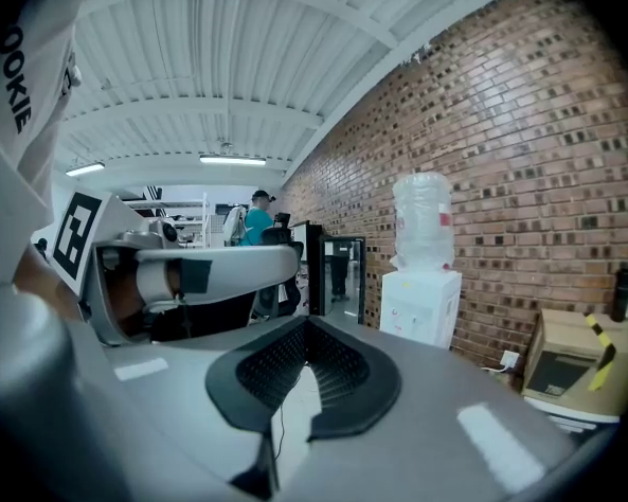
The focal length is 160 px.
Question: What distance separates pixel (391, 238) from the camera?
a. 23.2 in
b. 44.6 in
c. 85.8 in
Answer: b. 44.6 in

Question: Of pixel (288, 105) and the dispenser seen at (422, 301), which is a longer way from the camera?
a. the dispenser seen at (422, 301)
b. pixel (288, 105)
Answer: b. pixel (288, 105)

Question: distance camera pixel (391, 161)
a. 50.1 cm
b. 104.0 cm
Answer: b. 104.0 cm

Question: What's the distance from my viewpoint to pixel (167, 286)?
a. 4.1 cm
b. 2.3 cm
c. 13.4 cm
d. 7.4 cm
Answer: d. 7.4 cm

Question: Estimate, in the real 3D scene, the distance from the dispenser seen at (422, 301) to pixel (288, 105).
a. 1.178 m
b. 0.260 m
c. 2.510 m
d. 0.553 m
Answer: c. 2.510 m

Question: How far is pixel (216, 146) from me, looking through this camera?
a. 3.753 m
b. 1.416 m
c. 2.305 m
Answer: c. 2.305 m

